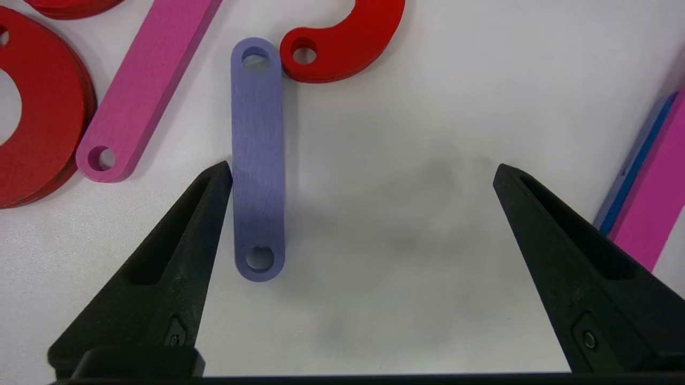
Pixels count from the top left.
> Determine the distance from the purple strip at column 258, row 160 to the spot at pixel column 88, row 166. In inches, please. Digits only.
2.3
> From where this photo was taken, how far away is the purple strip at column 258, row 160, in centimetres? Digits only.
12.4
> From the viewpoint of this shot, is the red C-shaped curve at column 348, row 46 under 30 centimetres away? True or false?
true
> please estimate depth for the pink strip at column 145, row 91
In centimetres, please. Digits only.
12.0
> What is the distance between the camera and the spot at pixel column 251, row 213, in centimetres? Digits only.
12.3
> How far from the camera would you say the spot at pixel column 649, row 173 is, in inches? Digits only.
5.2
